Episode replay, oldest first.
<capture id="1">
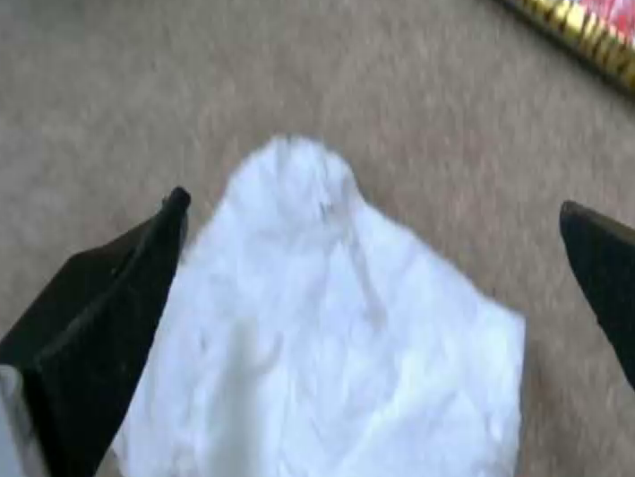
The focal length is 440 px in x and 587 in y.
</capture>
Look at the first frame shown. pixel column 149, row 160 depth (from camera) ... 8 inches.
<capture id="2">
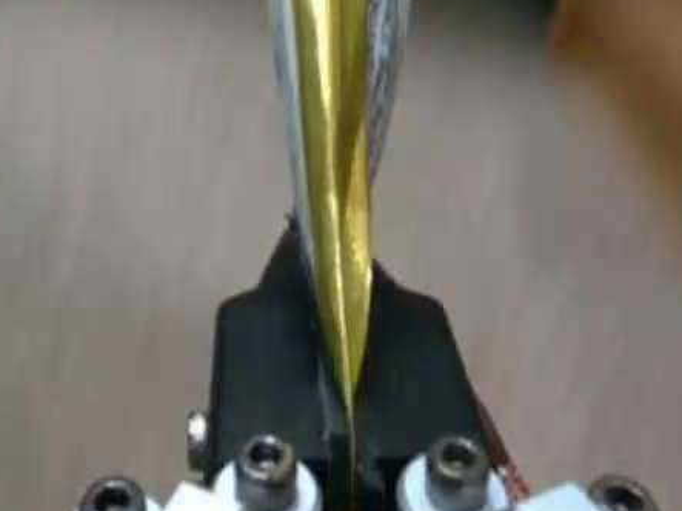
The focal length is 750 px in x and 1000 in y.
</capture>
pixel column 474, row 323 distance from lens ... 13 inches.
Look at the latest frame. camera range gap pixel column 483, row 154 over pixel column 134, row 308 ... 7 inches.
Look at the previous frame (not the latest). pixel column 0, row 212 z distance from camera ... 8 inches.
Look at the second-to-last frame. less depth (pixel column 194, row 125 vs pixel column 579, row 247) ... Pixel column 579, row 247.
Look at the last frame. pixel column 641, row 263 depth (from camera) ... 16 inches.
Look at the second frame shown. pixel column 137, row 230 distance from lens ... 13 inches.
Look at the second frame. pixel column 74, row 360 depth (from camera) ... 10 inches.
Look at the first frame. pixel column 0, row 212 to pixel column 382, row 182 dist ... 6 inches.
